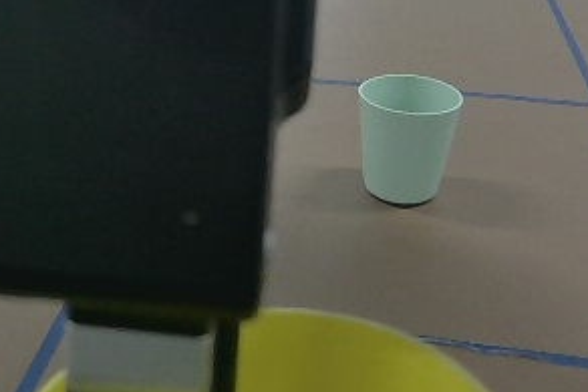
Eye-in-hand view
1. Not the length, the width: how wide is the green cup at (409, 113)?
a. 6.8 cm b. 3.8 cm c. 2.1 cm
a.
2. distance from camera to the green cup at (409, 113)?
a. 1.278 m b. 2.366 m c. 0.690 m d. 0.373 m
c.
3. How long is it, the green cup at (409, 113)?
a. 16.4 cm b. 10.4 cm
b.
